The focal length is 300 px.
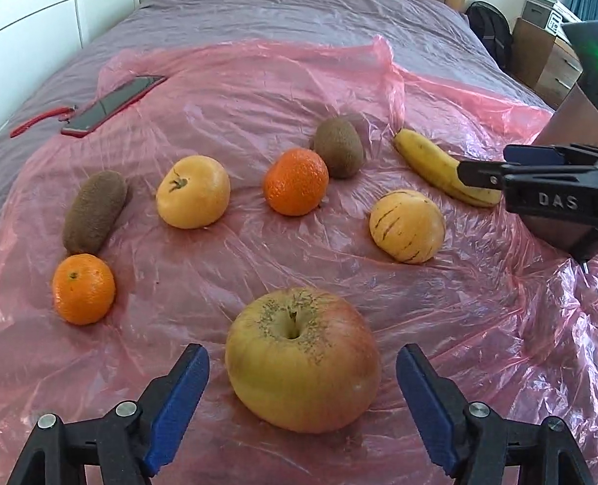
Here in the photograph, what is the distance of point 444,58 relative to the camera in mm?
599

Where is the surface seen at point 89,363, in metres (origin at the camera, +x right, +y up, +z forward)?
(-0.118, -0.065, 0.128)

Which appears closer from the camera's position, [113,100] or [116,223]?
[116,223]

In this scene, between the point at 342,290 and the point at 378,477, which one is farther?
the point at 342,290

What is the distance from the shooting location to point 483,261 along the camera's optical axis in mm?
197

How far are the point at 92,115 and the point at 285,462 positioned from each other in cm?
42.4

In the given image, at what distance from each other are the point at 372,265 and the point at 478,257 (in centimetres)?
9.0

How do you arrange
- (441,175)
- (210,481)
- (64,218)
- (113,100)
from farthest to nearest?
(113,100)
(441,175)
(64,218)
(210,481)

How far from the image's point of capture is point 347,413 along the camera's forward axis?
111 mm

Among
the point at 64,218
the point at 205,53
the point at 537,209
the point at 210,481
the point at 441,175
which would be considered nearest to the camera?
the point at 210,481

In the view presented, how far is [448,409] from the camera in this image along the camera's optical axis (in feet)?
0.220

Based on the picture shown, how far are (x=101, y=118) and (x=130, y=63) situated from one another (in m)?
0.173

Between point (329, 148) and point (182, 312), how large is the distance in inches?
6.42

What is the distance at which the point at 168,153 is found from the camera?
22.7 cm

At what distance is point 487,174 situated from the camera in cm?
16.3

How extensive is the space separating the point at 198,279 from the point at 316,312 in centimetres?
8.1

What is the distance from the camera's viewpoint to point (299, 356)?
0.112 metres

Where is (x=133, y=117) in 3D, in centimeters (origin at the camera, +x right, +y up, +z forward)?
(-16.9, 13.3, 25.8)

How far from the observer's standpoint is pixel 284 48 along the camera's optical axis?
34.5cm

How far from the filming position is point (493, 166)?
0.159 metres

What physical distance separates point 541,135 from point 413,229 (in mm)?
227

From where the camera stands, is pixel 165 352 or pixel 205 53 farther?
pixel 205 53

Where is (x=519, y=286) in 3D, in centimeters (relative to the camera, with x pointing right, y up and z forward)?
(16.8, -2.9, 18.2)
